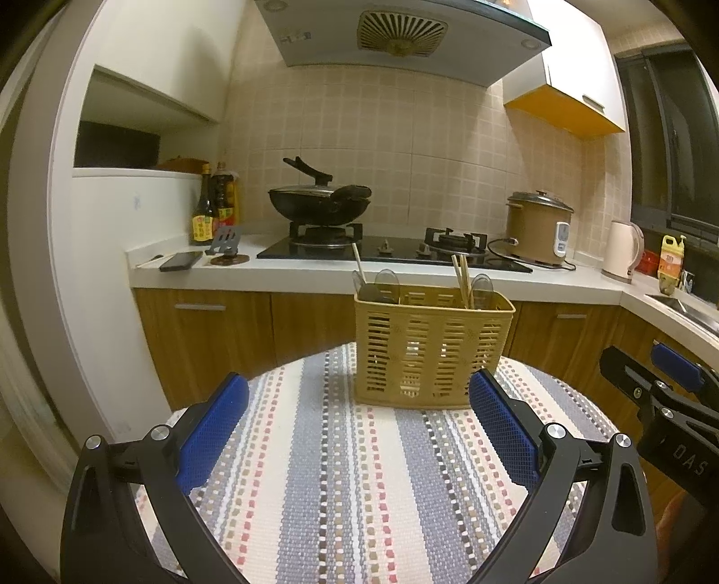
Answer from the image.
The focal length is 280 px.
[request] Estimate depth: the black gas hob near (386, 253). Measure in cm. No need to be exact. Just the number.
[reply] 68
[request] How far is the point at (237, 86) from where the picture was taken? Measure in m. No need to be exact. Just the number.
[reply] 0.85
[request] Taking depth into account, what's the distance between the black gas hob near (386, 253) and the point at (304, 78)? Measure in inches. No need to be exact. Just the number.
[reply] 34
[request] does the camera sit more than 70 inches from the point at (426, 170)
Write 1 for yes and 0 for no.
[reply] 0
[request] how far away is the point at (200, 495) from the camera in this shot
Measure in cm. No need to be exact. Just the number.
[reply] 19
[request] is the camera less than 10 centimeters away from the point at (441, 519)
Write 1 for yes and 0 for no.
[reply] 0
